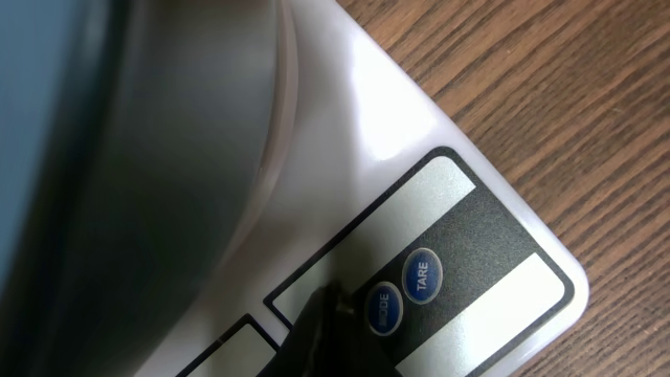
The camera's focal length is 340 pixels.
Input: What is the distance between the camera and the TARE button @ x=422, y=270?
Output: About 9.4cm.
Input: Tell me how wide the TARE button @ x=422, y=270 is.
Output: I'd say 1.1cm.
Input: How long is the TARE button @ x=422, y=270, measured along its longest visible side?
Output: close to 1.6cm
